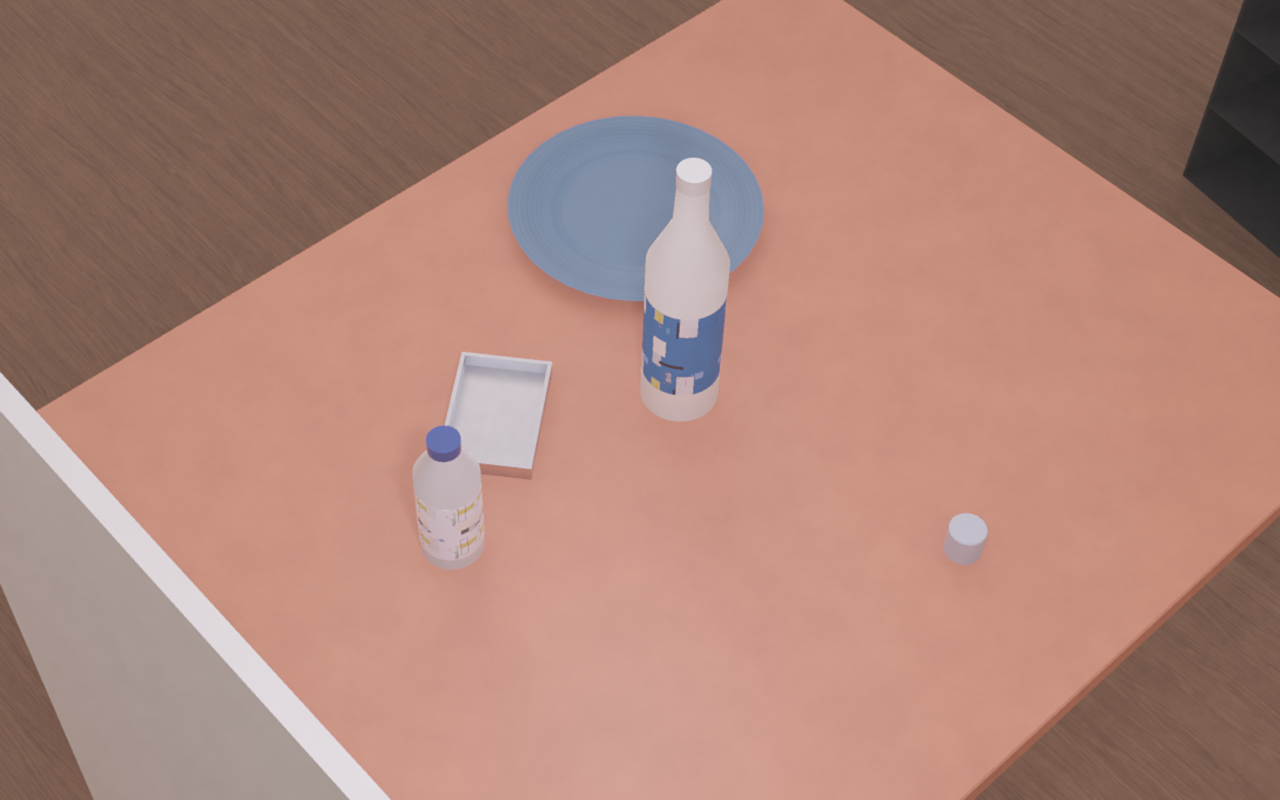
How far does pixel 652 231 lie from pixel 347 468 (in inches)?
16.64

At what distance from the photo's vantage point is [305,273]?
6.390 feet

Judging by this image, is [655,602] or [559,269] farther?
[559,269]

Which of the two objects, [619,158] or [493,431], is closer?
[493,431]

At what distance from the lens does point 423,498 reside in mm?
1655

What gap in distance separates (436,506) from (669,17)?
201.6 centimetres

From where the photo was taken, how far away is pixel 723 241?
197.6 centimetres

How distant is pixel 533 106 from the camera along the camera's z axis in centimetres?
333.7

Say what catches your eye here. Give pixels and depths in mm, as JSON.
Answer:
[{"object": "cylinder", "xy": [965, 539], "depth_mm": 1724}, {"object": "bottle", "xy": [448, 501], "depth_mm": 1647}]

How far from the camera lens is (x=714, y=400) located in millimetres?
1849

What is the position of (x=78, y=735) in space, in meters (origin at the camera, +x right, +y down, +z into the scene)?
(-0.629, 0.376, 2.140)

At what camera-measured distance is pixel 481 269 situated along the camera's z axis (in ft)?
6.42

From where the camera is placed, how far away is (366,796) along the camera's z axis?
1282mm

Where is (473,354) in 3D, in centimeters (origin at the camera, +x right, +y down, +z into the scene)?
(-16.2, -4.4, 186.4)

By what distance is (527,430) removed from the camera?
1826mm

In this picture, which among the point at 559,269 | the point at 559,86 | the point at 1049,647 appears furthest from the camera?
the point at 559,86

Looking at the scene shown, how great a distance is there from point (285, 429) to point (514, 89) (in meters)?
1.65

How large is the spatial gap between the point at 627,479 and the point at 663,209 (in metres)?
0.35
